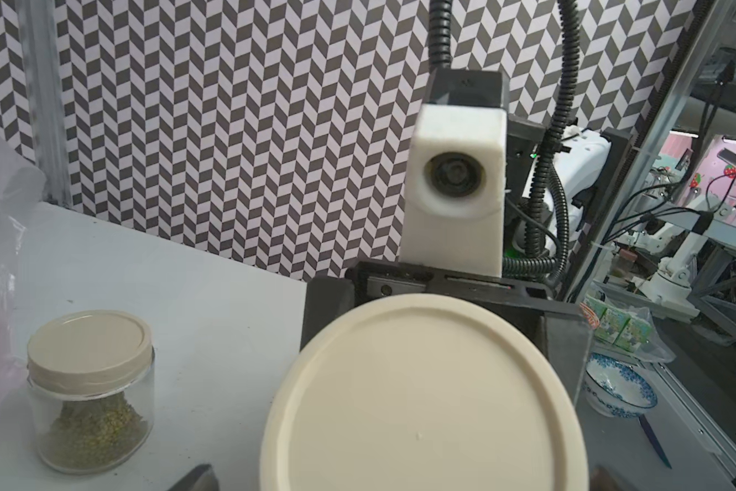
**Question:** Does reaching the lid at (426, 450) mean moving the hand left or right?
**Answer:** Right, no doubt.

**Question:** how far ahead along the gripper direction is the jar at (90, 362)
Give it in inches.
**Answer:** 6.0 in along the approach axis.

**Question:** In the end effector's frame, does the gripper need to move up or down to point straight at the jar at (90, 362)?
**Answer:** Move down.

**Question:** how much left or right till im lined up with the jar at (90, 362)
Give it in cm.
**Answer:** It comes to 21.6 cm to the left.

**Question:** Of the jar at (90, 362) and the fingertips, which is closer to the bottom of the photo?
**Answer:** The fingertips are closer to the bottom edge than the jar at (90, 362).

